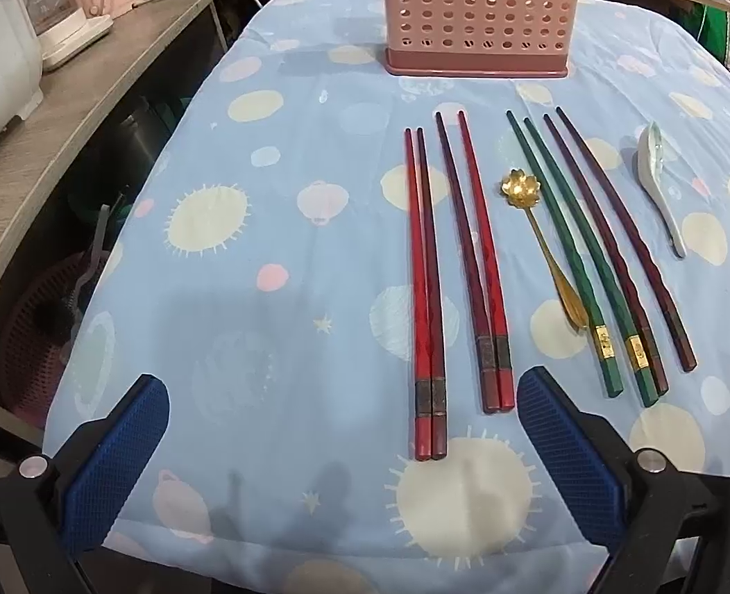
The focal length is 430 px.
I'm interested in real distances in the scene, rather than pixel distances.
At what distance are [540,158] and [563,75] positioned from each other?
0.462 feet

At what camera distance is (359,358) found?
8.58 inches

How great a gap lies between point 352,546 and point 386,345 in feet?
0.339

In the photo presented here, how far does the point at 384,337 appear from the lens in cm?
22.4

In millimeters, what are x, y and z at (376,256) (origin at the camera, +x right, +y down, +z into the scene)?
(7, -24, 251)

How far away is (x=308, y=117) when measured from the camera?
33.2 centimetres

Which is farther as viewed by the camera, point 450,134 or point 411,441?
point 450,134

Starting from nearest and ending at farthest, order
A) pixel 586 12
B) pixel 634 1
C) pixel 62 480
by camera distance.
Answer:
pixel 62 480
pixel 586 12
pixel 634 1

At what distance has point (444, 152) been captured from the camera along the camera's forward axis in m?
0.294

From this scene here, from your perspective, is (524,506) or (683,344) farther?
(683,344)

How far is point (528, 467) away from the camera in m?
0.180

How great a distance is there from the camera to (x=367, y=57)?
1.245ft

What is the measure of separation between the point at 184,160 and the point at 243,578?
309 mm

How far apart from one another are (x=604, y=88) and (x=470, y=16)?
15.1 centimetres

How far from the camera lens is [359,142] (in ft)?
1.012

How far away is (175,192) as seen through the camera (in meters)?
0.299

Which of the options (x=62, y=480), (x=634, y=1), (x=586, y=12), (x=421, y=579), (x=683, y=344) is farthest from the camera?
(x=634, y=1)

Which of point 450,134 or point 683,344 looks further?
point 450,134

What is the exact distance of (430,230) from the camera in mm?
255

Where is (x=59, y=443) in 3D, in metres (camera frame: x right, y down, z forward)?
(-0.187, 0.098, 0.205)

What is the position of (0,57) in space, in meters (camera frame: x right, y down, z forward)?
(-0.381, -0.238, 0.267)

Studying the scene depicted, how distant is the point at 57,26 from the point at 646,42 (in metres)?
0.846

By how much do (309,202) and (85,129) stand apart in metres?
0.242
